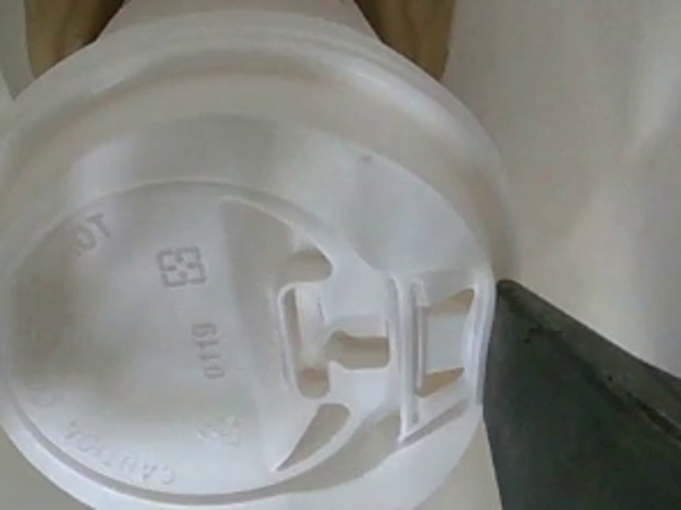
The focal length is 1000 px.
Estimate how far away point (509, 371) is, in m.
0.13
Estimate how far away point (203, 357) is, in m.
0.14
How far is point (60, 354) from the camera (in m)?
0.14
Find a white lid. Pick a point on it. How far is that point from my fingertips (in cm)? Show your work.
Where the fingertips would meet: pixel (229, 299), depth ≈ 14.9 cm
White lid: pixel (235, 244), depth ≈ 13.7 cm
Forward = object depth - fingertip depth = 13.7 - 14.9 = -1.2 cm
Right of the fingertips ≈ 0.1 cm
Down from the fingertips ≈ -0.9 cm
Total distance = √(forward² + right² + down²) = √((-1.2)² + 0.1² + (-0.9)²) = 1.5 cm
